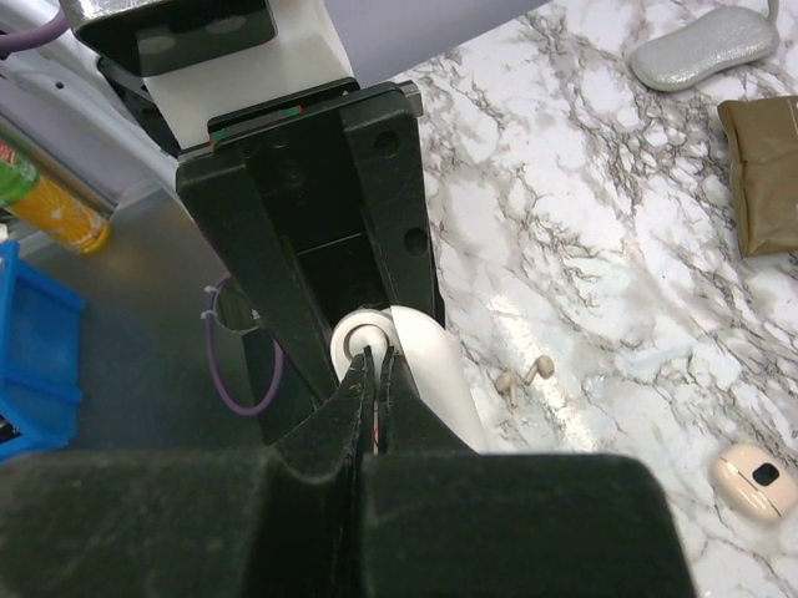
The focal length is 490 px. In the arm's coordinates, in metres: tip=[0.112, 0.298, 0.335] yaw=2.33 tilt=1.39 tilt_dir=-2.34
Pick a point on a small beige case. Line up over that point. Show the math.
Small beige case: pixel (754, 482)
Spot straight below the gripper: (486, 501)
Offset right in the picture: about 0.201 m
Offset up in the picture: about 0.000 m
Picture right, in the arm's axes = (cos(yaw), sin(yaw)) = (cos(2.33), sin(2.33)) = (-0.688, 0.725)
Picture up, in the arm's axes = (-sin(yaw), cos(yaw)) = (-0.725, -0.688)
Move = offset right * picture right + offset up * picture up = 0.201 * (-0.688, 0.725) + 0.000 * (-0.725, -0.688) = (-0.138, 0.146) m
Goal = tip + move = (0.112, 0.298) + (-0.138, 0.146) = (-0.026, 0.444) m
Distance to move = sqrt((-0.138)^2 + 0.146^2) = 0.201 m
Lined up before moving (within 0.02 m)? 0.201 >= 0.02, so no
